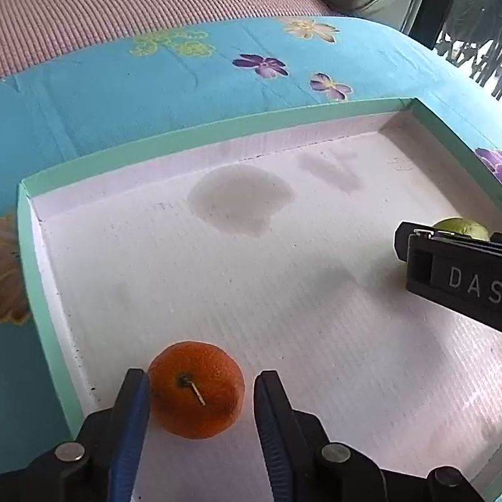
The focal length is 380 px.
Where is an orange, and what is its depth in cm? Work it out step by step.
Location: (196, 384)
Edges: (196, 342), (196, 438)
Span in the image = 438 - 342 = 96 px
Physical span ~ 3.5 cm
Depth = focal length * physical span / span in the image = 380 * 3.5 / 96 = 13.9 cm
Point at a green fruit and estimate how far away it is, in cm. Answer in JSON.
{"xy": [466, 224], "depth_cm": 16.9}
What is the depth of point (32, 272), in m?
0.15
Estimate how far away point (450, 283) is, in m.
0.10
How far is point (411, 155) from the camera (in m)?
0.25
